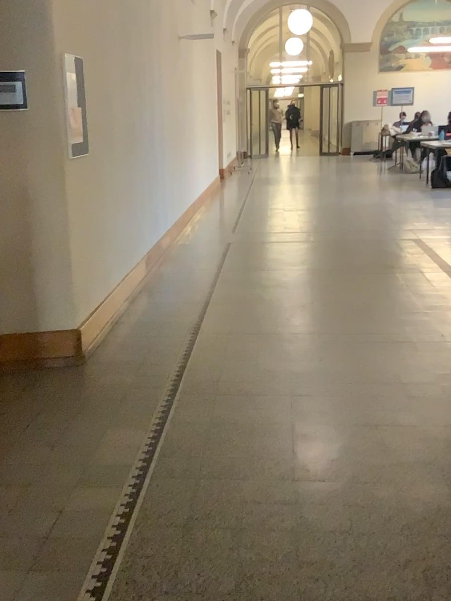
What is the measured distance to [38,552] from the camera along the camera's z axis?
2729 millimetres

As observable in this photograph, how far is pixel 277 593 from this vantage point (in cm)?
250

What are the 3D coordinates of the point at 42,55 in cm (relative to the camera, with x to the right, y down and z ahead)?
(-103, -138, 443)

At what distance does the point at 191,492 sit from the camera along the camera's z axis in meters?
3.16

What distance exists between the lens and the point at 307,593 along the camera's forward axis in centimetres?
250

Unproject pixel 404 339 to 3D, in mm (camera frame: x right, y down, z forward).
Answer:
(1119, 242, 5050)

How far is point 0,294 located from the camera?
465 cm

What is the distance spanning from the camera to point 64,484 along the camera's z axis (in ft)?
10.6

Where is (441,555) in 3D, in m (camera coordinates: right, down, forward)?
(0.72, 0.86, 2.71)

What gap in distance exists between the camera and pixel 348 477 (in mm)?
3281

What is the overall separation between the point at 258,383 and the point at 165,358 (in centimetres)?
75

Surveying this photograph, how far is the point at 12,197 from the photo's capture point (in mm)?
4568

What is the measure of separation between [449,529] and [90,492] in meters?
1.37

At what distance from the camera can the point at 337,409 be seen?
4.00 m
